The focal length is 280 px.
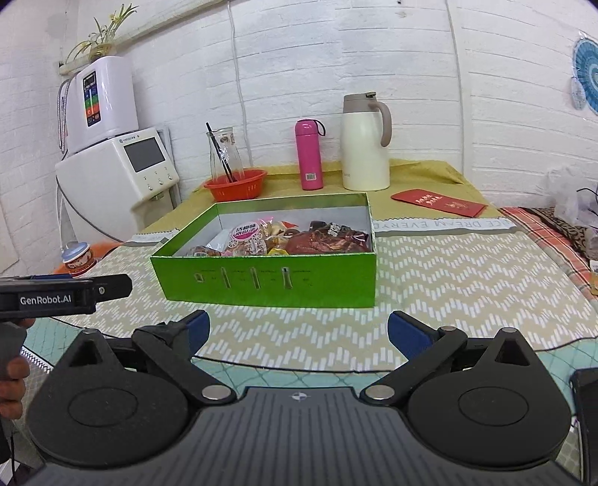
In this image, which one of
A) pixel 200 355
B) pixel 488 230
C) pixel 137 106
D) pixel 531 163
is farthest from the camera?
pixel 137 106

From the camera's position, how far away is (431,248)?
39.4 cm

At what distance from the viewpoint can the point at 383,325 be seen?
268 millimetres

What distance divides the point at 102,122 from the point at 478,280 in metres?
1.00

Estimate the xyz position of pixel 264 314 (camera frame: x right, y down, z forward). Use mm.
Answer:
(-41, 81, 311)

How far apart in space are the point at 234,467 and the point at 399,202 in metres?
0.63

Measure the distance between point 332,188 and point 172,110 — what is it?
0.62m

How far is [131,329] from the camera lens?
0.987 ft

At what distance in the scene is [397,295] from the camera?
12.13 inches

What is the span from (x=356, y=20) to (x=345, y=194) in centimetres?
59.0

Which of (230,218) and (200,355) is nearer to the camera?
(200,355)

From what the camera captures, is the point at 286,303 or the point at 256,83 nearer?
the point at 286,303

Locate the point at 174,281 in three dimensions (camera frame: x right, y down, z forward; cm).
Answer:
(-16.3, 4.9, 33.3)

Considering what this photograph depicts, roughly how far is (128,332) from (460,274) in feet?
1.44

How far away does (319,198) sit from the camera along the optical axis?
46.5 cm

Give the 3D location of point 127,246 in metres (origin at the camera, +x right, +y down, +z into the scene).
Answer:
(-0.405, 0.009, 0.564)

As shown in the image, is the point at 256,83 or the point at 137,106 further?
the point at 137,106

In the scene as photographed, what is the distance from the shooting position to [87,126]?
0.65 meters

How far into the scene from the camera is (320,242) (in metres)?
0.37

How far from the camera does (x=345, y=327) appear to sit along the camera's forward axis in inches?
10.80

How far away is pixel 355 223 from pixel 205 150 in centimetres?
63.4

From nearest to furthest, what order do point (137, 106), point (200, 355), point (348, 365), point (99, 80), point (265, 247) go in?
point (348, 365)
point (200, 355)
point (265, 247)
point (99, 80)
point (137, 106)

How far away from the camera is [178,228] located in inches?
24.62
